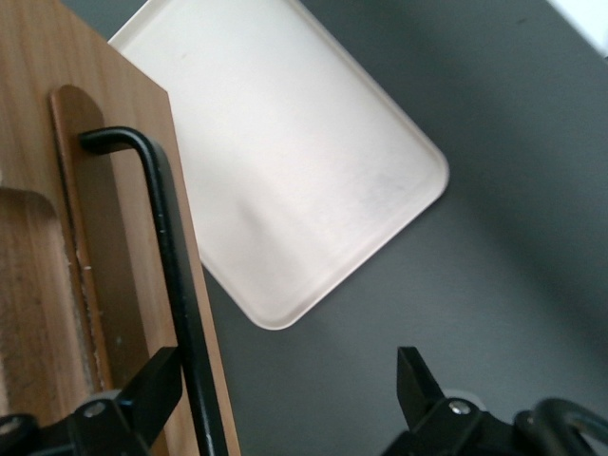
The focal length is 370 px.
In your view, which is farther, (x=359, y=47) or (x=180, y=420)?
(x=359, y=47)

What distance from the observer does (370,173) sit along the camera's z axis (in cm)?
40.5

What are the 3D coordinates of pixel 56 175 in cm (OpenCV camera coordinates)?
(-9.8, -2.1, 14.1)

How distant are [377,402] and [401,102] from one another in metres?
0.334

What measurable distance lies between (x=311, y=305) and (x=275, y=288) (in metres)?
0.045

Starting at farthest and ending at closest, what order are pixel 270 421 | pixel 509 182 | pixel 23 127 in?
pixel 270 421
pixel 509 182
pixel 23 127

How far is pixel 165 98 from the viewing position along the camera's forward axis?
257 mm

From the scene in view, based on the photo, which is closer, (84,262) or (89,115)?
(84,262)

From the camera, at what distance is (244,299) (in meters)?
0.422

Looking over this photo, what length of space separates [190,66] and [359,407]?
0.437 m

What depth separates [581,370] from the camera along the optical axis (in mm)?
382

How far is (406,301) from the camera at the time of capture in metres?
0.402

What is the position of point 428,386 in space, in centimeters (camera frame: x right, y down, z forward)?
(3.6, 4.7, 10.8)

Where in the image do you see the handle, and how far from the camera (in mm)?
(172, 257), 145 mm

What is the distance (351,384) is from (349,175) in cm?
23.4

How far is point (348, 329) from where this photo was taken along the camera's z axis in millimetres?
410

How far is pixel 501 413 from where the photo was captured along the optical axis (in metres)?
0.391

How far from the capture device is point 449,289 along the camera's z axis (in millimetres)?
397
